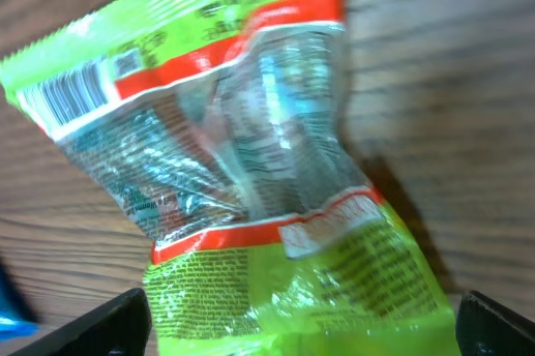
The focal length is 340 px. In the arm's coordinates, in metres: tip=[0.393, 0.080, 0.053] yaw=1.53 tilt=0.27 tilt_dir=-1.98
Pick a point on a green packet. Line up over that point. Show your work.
Green packet: pixel (323, 310)
Spot straight below the gripper: (319, 260)
Offset right in the image ~ 0.003 m
Offset up in the image ~ -0.017 m
Image right, in the arm's axes = (cos(yaw), sin(yaw)) = (cos(1.53), sin(1.53)) = (0.041, 0.999)
Image up, in the arm's axes = (-sin(yaw), cos(yaw)) = (-0.999, 0.041)
Move = offset right * image right + offset up * image up = 0.003 * (0.041, 0.999) + (-0.017) * (-0.999, 0.041) = (0.017, 0.002) m
New position = tip + move = (0.393, 0.080) + (0.017, 0.002) = (0.410, 0.082) m
Length of the move = sqrt(0.017**2 + 0.002**2) = 0.017 m
Lined up before moving (within 0.02 m)? 0.017 < 0.02, so yes
